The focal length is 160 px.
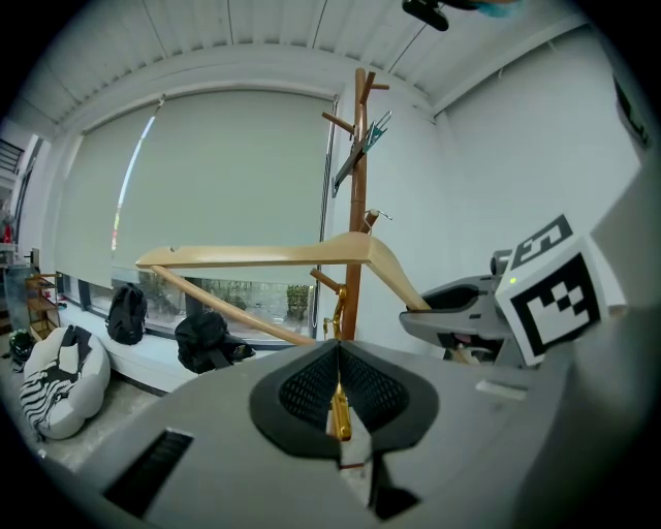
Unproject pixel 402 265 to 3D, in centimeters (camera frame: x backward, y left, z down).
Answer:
(-99.3, -47.7, 0.8)

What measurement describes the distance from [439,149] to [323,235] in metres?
1.39

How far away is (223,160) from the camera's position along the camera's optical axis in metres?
0.84

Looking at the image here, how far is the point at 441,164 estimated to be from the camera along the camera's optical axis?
3.598ft

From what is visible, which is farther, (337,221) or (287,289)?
(287,289)

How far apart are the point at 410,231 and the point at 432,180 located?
0.55 meters

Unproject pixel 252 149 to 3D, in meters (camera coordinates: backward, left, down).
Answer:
(-0.892, 0.559, -0.816)

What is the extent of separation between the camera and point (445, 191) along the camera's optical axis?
43.49 inches

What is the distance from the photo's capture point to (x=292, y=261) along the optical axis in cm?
13.1

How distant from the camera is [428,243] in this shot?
105.2 centimetres

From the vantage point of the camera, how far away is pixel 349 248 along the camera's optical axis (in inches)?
6.76

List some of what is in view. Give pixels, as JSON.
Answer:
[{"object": "hanger", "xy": [258, 254]}]

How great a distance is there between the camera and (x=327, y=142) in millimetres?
1039

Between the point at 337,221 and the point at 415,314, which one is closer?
the point at 415,314

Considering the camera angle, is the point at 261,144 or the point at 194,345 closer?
the point at 194,345

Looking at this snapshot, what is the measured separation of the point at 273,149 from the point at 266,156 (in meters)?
0.07

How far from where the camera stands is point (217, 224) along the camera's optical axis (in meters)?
0.86

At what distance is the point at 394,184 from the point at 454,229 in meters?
0.66
